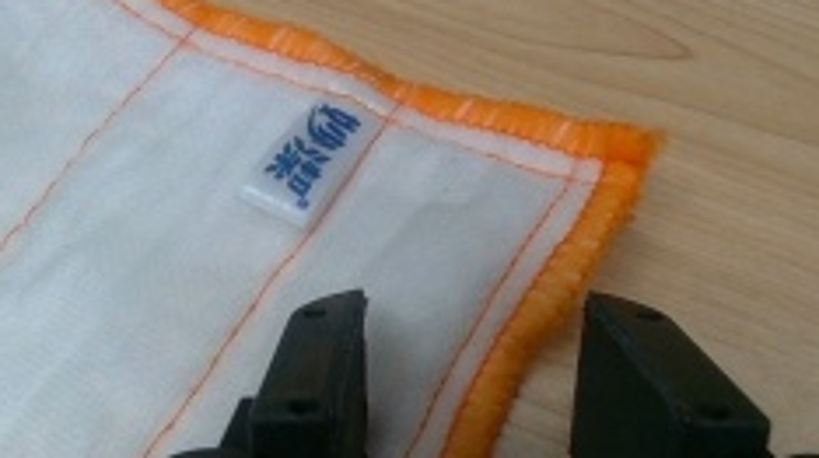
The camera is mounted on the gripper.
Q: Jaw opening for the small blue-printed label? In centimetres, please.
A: about 1.4 cm
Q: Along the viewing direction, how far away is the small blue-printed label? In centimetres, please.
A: about 13.1 cm
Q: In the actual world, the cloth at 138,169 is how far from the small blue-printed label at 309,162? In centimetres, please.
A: about 3.2 cm
